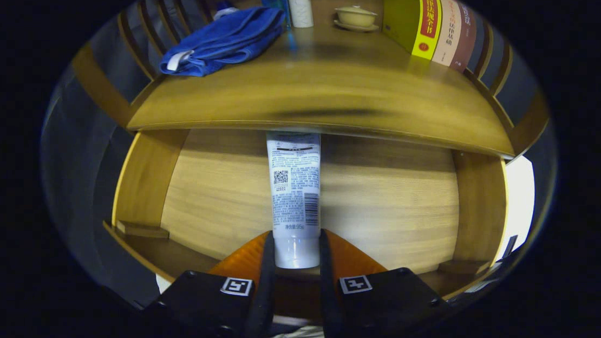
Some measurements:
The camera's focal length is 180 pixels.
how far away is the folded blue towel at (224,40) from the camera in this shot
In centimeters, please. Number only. 15.3
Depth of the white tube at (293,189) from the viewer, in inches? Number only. 5.3
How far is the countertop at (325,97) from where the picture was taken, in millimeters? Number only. 144
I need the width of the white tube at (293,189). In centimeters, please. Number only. 3.7
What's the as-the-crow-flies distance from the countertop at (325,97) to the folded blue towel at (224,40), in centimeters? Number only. 15.8
